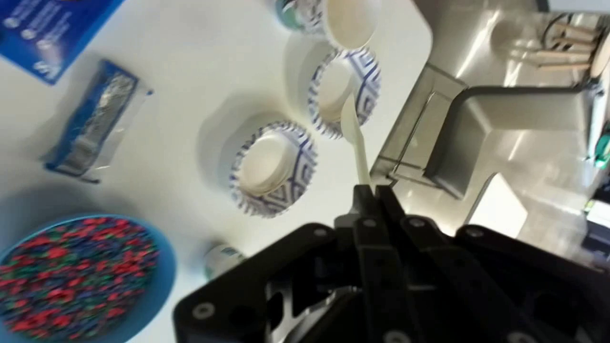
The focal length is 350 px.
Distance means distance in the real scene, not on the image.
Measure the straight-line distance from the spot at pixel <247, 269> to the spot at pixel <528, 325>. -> 6.9 cm.
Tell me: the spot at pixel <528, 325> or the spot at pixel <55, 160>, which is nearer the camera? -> The spot at pixel <528, 325>.
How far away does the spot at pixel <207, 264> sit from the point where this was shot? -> 49.9 cm.
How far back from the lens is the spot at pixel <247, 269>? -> 10.0 cm.
